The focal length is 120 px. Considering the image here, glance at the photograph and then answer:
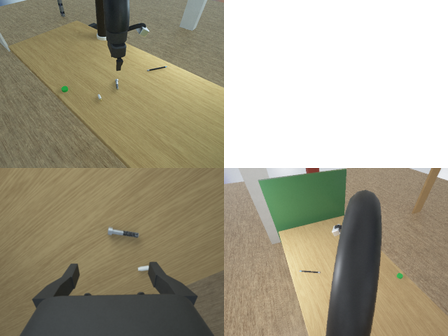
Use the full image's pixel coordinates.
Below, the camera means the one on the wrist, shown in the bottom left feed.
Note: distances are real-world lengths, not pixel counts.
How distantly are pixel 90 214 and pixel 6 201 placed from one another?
0.14 metres

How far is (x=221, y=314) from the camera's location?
156.1 centimetres

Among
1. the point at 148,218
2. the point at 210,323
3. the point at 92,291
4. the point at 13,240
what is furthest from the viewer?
the point at 210,323

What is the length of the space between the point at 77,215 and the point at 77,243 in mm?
57

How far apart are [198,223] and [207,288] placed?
4.934ft

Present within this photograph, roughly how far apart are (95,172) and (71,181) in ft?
0.13

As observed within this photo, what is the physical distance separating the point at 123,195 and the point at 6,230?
9.00 inches

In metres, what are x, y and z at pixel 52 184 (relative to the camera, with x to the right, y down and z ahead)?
(-0.094, -0.107, 0.192)

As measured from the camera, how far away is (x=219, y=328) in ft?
5.64

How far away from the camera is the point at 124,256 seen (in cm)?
25.6

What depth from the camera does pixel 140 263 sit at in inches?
10.42

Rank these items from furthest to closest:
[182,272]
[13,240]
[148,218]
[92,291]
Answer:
[92,291], [182,272], [13,240], [148,218]

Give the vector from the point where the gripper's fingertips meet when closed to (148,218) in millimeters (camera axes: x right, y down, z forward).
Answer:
(64, -78, 82)

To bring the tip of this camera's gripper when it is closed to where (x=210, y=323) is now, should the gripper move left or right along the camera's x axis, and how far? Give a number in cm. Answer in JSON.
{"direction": "right", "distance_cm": 134.5}

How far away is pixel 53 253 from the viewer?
25.4 centimetres

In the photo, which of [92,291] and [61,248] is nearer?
[61,248]

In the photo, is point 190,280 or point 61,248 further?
point 190,280

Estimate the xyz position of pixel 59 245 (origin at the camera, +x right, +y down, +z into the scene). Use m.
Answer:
(-0.106, -0.014, 0.245)

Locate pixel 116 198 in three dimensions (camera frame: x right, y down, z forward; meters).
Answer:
(0.007, -0.089, 0.201)

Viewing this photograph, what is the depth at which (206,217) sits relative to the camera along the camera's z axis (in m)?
0.21

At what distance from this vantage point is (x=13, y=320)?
37.4 cm

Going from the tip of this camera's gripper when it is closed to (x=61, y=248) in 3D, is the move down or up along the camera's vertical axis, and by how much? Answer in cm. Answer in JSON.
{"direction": "up", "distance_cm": 2.5}

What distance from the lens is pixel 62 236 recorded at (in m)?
0.24

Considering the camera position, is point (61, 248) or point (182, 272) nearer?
point (61, 248)

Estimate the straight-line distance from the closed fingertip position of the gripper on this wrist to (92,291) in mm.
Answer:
198

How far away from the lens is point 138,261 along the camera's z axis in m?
0.26

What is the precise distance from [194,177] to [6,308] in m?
0.53
